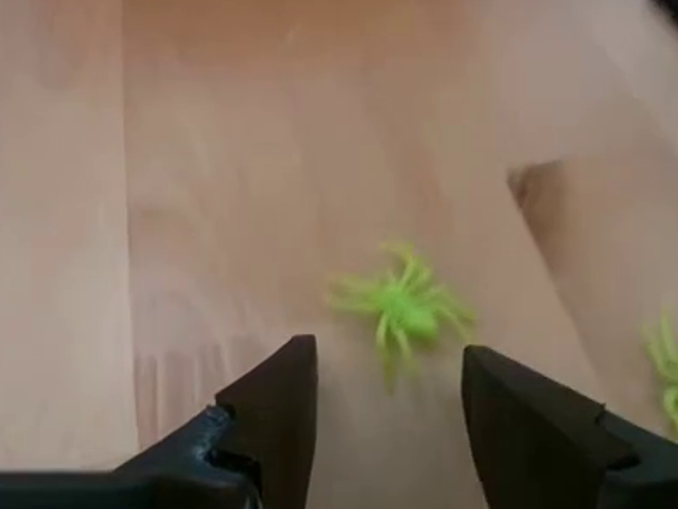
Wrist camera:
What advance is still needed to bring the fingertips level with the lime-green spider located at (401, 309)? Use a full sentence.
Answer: Ignoring sideways offset, the lime-green spider located at (401, 309) is ahead of the fingertips along the gripper's axis by 0.009 meters.
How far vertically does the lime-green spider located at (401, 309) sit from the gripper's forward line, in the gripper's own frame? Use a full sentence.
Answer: In the gripper's frame, the lime-green spider located at (401, 309) sits relative to its pointing line, up or down, at 0.010 meters up.
